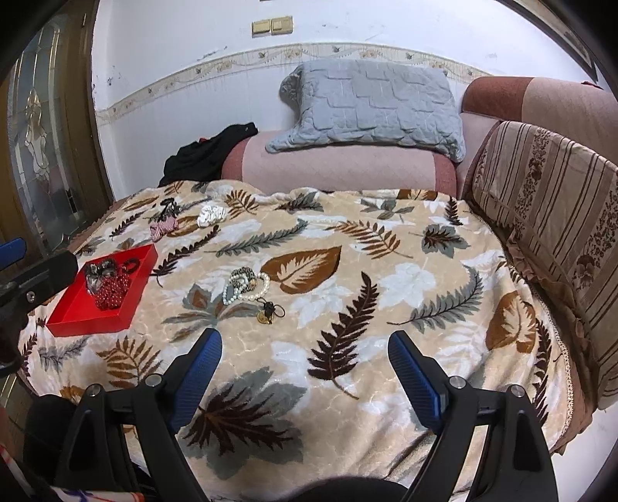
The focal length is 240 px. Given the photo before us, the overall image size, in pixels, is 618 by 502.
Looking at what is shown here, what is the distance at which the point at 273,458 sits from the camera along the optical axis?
0.605 feet

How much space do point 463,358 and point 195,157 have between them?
99.7 centimetres

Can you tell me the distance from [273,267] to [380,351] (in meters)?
0.249

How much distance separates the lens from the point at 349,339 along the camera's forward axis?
298mm

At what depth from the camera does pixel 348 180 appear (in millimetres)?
683

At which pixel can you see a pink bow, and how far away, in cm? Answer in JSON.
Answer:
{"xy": [164, 228], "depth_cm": 54.8}

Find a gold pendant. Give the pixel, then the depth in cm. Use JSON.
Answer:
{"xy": [262, 316], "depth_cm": 34.0}

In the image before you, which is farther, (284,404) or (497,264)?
(497,264)

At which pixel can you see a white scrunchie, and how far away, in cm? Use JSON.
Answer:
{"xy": [211, 214], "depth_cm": 56.5}

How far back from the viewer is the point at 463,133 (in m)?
0.601

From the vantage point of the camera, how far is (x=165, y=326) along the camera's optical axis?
321 mm

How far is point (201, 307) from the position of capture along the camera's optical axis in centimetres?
35.9

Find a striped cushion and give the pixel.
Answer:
[549,216]

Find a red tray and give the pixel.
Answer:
(73, 315)

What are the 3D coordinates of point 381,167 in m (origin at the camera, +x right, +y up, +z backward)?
(0.234, 0.307, -0.656)

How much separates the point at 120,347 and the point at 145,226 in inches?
18.71

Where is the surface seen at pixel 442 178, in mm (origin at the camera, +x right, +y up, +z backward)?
(449, 287, -643)

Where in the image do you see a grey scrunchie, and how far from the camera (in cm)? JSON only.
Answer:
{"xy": [101, 269], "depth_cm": 38.4}

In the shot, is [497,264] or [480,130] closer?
[497,264]

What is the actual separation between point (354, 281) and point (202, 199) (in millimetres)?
587

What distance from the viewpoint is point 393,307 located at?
0.343m

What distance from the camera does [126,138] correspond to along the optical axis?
887 millimetres

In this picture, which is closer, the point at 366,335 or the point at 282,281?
the point at 366,335
